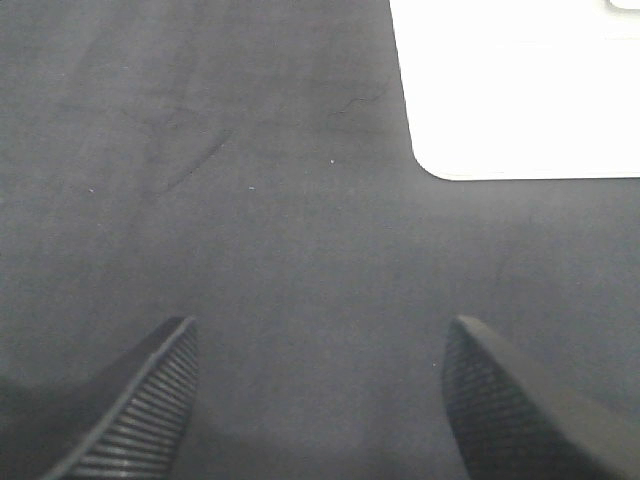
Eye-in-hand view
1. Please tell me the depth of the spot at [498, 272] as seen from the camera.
35.7 cm.
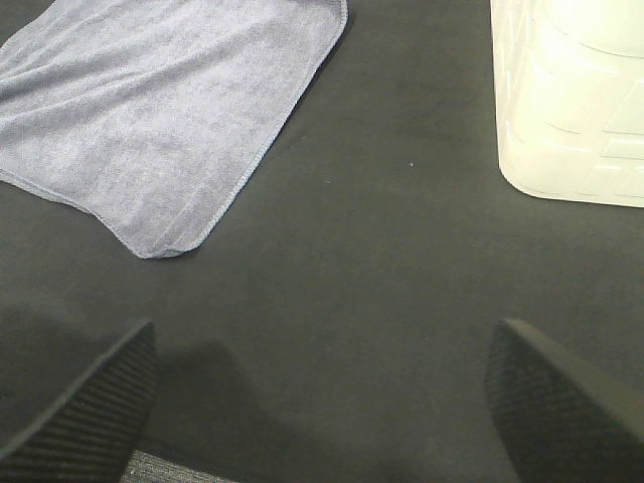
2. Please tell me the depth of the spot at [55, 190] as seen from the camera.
40.6 cm.
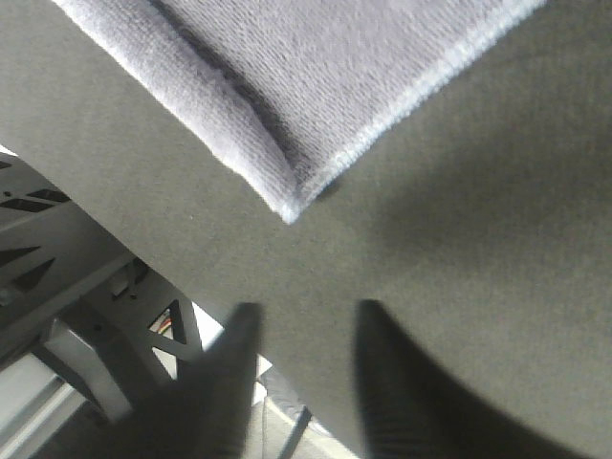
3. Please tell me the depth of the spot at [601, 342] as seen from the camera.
14.5 cm.
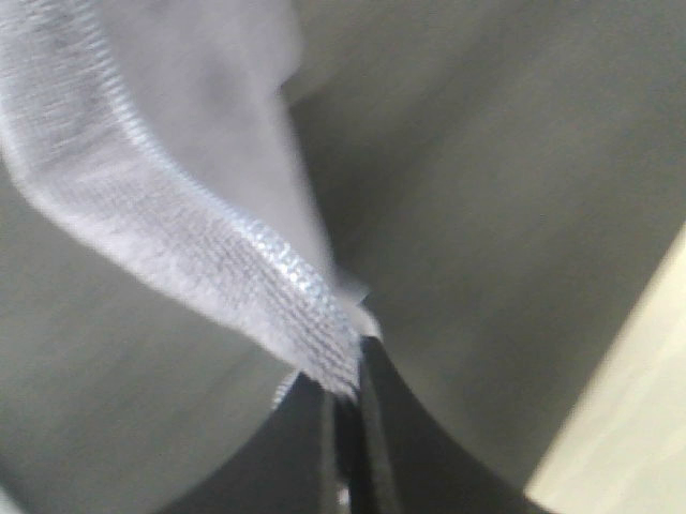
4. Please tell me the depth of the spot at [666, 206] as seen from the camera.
41.7 cm.
